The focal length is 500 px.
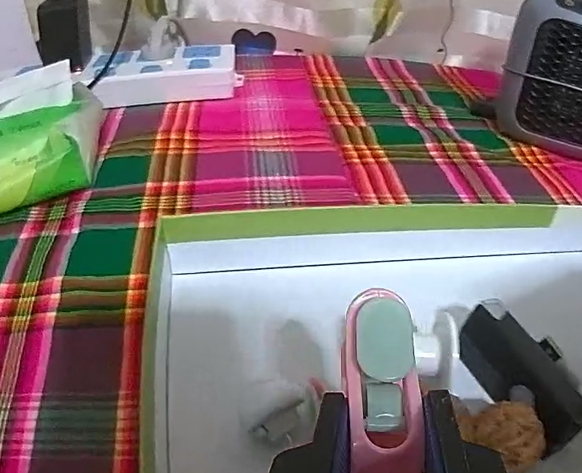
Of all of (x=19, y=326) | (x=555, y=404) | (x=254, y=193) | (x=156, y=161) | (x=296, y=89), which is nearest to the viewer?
(x=555, y=404)

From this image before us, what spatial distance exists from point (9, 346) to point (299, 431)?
0.471 ft

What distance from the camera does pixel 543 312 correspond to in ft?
0.742

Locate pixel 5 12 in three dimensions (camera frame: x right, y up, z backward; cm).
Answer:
(-32.0, 24.3, -43.2)

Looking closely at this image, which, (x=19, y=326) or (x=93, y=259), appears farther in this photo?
(x=93, y=259)

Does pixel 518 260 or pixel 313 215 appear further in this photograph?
pixel 518 260

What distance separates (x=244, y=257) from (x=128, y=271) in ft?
0.202

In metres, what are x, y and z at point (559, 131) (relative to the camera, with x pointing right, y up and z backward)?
(0.214, 0.091, -0.353)

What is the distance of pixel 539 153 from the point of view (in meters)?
0.369

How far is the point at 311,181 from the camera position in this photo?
0.312 m

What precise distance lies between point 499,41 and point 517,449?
0.488m

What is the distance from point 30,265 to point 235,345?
0.129 meters

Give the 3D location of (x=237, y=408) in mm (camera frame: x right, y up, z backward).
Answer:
(-23, -66, -185)

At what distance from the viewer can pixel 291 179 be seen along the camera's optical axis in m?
0.314

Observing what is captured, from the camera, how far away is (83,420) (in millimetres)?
177

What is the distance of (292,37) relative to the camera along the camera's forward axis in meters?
0.495

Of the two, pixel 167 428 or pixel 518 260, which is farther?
pixel 518 260

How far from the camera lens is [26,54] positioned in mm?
464

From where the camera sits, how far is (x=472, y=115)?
42.0 cm

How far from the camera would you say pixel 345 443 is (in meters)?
0.104

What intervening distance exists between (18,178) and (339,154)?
215 mm

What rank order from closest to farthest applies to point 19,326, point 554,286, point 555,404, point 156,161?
point 555,404
point 19,326
point 554,286
point 156,161

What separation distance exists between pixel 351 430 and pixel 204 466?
8.1 cm
